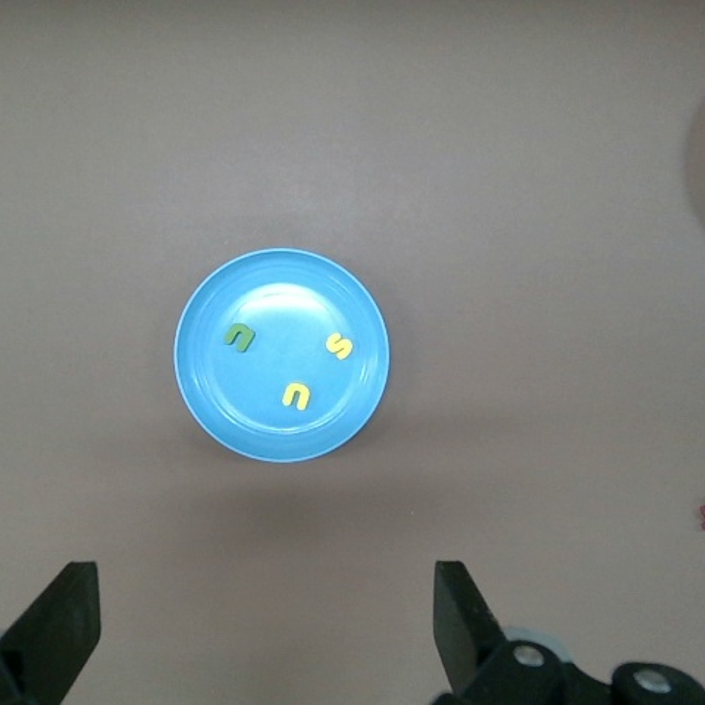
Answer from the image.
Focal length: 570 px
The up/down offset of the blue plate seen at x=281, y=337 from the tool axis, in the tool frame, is 50 mm up.
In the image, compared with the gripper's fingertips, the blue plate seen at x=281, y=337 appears higher.
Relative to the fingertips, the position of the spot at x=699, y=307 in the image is higher.
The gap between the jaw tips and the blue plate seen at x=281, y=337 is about 389 mm.
